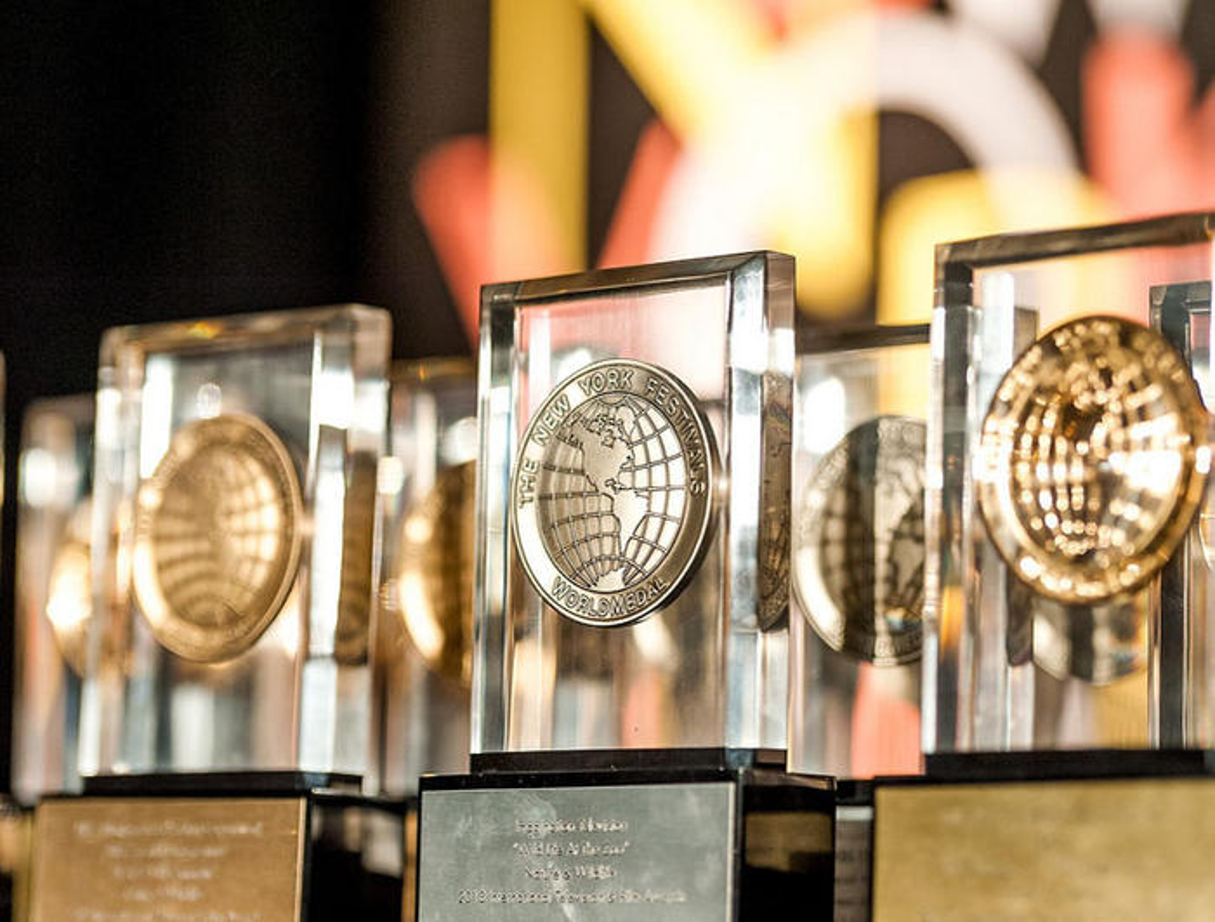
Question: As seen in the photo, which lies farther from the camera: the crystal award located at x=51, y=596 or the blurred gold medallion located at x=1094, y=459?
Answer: The crystal award

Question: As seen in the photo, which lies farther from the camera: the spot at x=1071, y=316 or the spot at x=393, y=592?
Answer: The spot at x=393, y=592

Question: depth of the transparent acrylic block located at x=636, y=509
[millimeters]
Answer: 886 mm

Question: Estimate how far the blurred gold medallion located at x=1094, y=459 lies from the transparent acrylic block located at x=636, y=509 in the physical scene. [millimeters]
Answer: 120 mm

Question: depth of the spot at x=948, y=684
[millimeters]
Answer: 851 mm

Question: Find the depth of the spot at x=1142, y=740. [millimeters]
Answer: 824 mm

